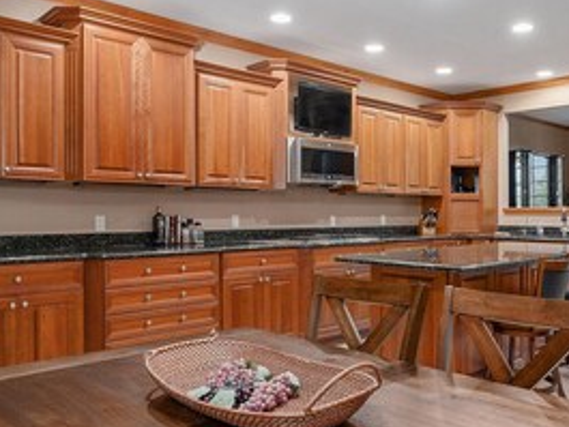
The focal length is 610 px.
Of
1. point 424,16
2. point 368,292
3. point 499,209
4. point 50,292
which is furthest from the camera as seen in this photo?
point 499,209

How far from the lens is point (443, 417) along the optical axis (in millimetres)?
1235

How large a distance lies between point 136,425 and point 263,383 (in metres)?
0.26

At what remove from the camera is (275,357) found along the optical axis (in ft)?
5.28

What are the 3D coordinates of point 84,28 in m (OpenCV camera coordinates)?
(-1.26, -1.19, 4.04)

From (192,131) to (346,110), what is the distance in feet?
5.80

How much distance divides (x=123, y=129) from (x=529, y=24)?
125 inches

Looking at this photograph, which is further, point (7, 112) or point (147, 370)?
point (7, 112)

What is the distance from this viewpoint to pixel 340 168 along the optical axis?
566 cm

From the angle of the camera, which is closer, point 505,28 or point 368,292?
point 368,292

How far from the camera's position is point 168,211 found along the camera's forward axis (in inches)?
193

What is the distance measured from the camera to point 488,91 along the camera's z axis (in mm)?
7049

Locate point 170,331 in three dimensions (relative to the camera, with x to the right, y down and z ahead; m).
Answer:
(-0.73, 0.78, 4.10)

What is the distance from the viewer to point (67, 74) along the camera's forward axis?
4061 mm

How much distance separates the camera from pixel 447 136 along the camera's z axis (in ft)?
22.5

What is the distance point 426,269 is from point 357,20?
225 centimetres

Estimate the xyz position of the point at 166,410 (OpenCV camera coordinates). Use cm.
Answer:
(-25, 43, 134)

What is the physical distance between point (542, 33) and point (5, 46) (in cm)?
395

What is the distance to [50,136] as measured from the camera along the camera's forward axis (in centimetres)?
398

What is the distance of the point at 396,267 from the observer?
140 inches

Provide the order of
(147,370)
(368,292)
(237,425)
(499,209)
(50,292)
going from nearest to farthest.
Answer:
(237,425) < (147,370) < (368,292) < (50,292) < (499,209)

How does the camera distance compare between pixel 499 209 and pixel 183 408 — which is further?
pixel 499 209

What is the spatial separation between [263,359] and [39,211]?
306 cm
